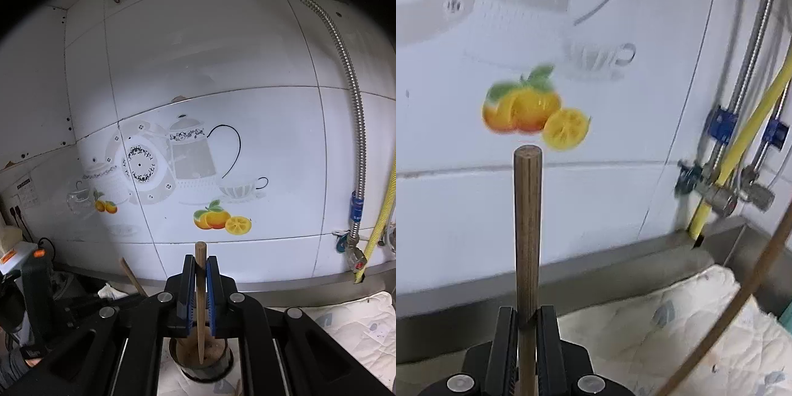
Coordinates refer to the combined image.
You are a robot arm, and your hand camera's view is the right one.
Operator: In this picture, how far from the camera is the dark stick at pixel (526, 228)? Use a full sentence.
Robot: Seen from the camera, the dark stick at pixel (526, 228) lies at a depth of 3.8 inches.
Operator: In this picture, how far from the camera is the white quilted cloth at pixel (693, 336)? Use a full sentence.
Robot: Seen from the camera, the white quilted cloth at pixel (693, 336) lies at a depth of 18.2 inches.
Operator: In this picture, how far from the camera is pixel (529, 95)? Use a full sentence.
Robot: Seen from the camera, pixel (529, 95) lies at a depth of 9.6 inches.
Operator: In this picture, how far from the camera is pixel (465, 70)? Use a full sentence.
Robot: Seen from the camera, pixel (465, 70) lies at a depth of 8.0 inches.
